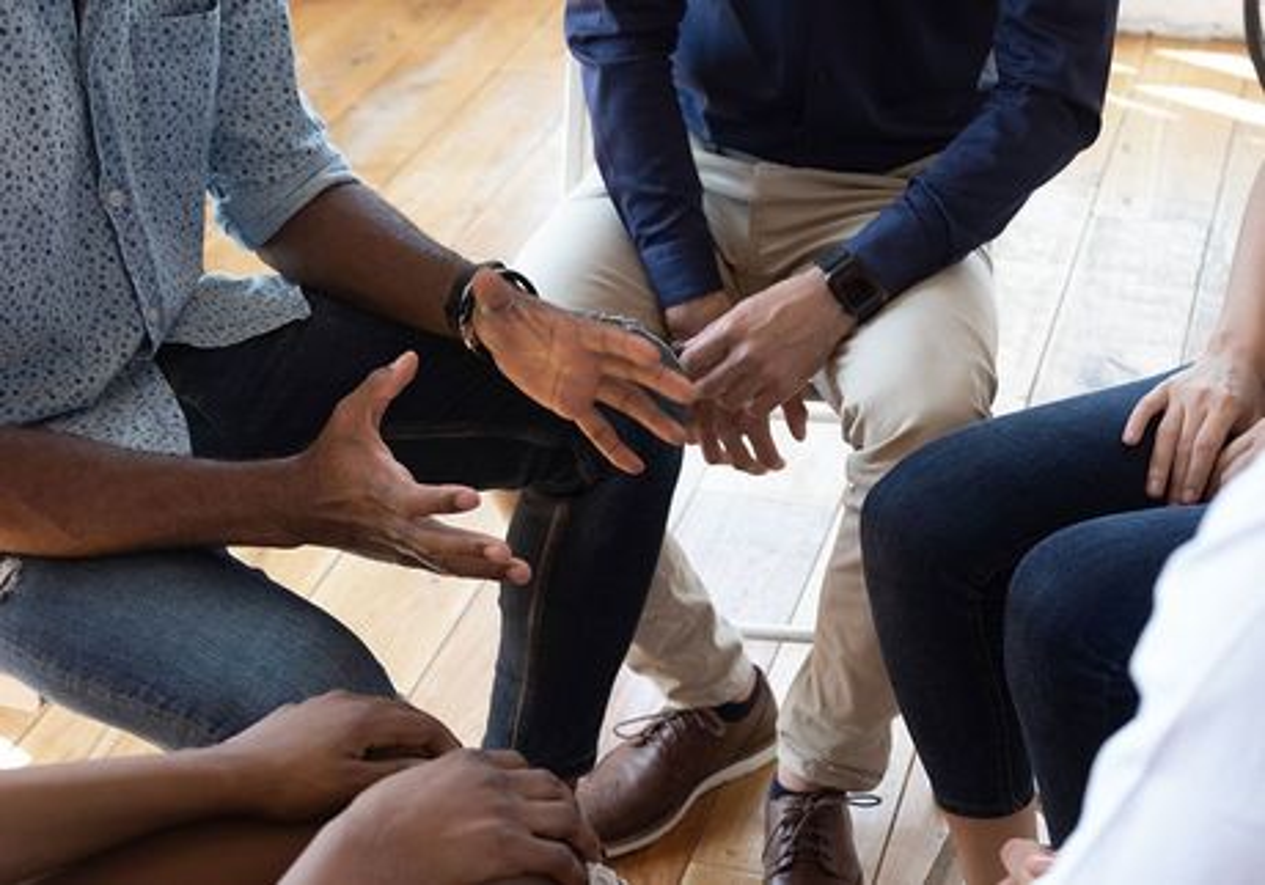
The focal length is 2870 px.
> what is distance between the blue jeans at 1021,600 and the brown leather shoe at 675,768
Report lengths in feet. Roughly is fine.
2 ft.
> I want to know how far the blue jeans at 1021,600 is from the camera. Report lengths in feet. Roughly is fine.
8 ft.
> Distance of the beige trousers from the lens, in feet? Roughly is fine.
9 ft.
> Tell me if the brown leather shoe at 675,768 is beyond 5 ft from the camera. True or false?
True.
> Where along the depth axis is point 760,383, counting from the camera, in feet? Roughly is fine.
9 ft.
> Point 831,163 vs point 169,721, which is nearer the lens?
Point 169,721.
> i need the depth for point 1247,353
Report lengths in feet. Roughly is fine.
9 ft.
